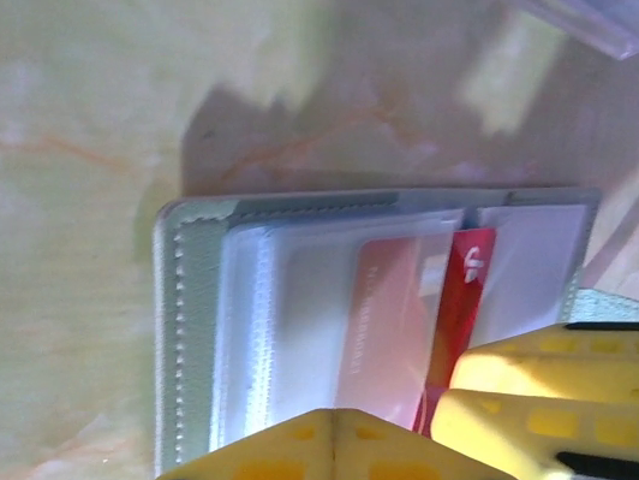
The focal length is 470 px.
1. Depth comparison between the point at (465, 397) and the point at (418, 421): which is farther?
The point at (418, 421)
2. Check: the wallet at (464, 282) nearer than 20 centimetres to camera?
Yes
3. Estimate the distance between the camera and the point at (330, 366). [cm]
11.3 centimetres
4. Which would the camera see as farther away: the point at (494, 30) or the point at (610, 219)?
The point at (610, 219)
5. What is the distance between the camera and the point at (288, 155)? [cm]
9.7 centimetres
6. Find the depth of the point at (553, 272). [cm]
17.1 centimetres
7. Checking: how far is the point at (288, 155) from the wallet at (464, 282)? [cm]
6.7 centimetres
